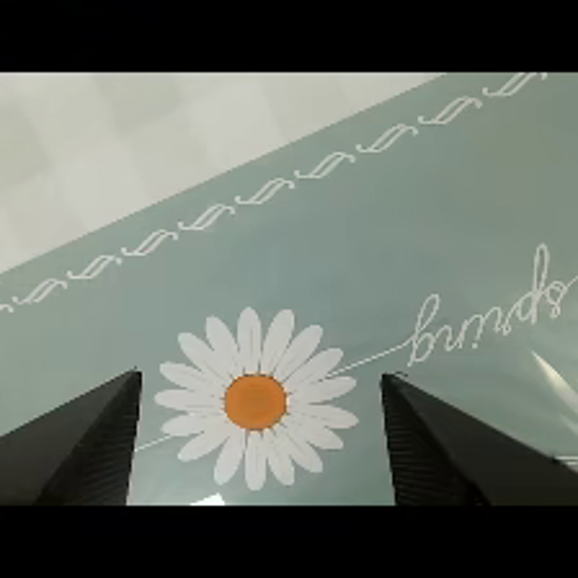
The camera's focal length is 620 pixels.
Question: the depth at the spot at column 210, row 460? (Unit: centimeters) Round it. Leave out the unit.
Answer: 38

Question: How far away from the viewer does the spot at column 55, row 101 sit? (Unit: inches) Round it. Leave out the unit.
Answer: 13

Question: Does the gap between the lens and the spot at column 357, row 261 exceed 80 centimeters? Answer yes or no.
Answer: No.

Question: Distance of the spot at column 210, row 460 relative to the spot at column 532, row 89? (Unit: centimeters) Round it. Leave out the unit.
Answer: 28

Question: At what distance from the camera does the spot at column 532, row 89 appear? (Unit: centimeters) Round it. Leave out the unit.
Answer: 32

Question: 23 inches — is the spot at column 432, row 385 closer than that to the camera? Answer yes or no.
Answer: Yes.

